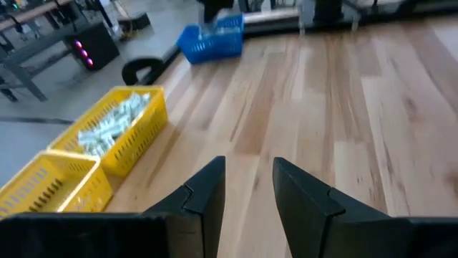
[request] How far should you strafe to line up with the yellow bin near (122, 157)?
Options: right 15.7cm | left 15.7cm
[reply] left 15.7cm
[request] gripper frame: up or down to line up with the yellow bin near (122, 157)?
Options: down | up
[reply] down
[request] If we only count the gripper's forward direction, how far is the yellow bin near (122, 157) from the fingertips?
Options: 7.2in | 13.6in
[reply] 7.2in
